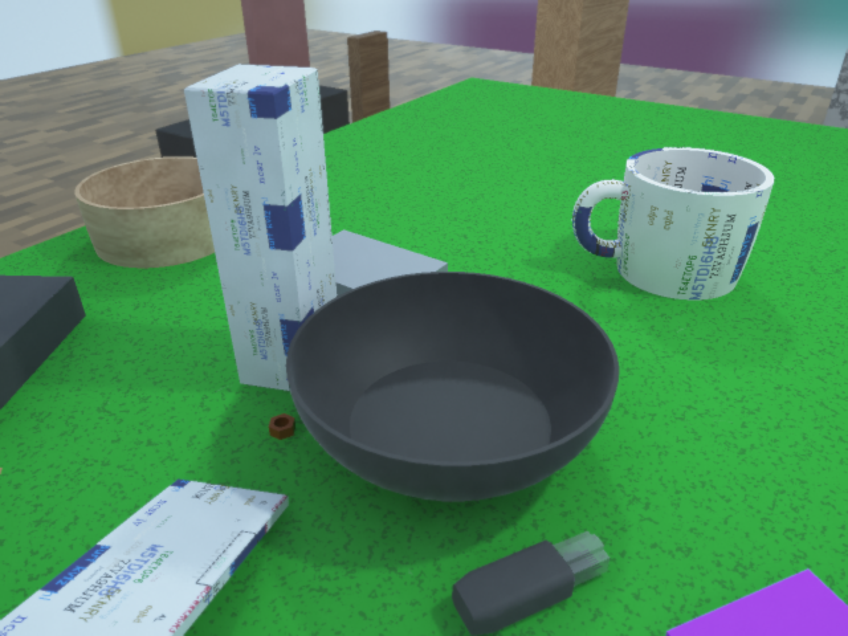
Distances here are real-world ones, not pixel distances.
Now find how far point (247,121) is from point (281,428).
11.9 centimetres
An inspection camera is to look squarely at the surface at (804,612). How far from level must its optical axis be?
90°
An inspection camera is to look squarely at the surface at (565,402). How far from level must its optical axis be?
44°
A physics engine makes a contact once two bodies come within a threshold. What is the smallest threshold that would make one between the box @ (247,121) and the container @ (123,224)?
10.5 centimetres
